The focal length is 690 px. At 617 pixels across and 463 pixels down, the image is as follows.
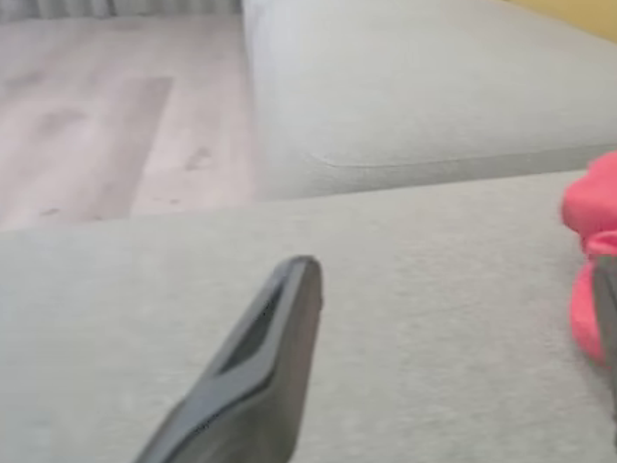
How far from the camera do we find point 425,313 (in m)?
0.311

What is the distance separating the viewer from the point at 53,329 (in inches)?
13.51

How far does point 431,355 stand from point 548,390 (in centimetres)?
5.2

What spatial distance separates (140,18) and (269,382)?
373.6 centimetres

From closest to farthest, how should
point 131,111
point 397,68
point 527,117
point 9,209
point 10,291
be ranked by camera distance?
1. point 10,291
2. point 527,117
3. point 397,68
4. point 9,209
5. point 131,111

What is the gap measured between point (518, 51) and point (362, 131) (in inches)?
13.26

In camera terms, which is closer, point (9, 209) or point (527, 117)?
point (527, 117)

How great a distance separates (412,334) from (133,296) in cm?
14.4

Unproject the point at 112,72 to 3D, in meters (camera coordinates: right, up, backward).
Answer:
(-0.663, 0.554, -2.561)

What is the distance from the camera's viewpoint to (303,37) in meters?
1.096

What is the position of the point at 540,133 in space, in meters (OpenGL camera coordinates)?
(0.230, 0.098, -0.655)

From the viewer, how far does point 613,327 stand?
0.294ft

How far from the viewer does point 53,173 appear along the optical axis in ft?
5.552

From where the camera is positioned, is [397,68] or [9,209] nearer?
[397,68]

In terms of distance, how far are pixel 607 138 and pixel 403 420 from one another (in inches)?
19.73

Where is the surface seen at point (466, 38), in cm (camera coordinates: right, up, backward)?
(22.8, 28.2, -97.5)

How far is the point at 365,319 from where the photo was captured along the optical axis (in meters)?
0.316

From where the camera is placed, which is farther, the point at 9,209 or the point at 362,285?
the point at 9,209

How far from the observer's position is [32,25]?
11.458 feet

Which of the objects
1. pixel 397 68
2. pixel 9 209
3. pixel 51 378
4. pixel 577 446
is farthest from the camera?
pixel 9 209

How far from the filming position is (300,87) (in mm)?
869

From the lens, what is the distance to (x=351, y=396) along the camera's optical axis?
0.269 meters

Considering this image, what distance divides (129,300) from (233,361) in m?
0.281
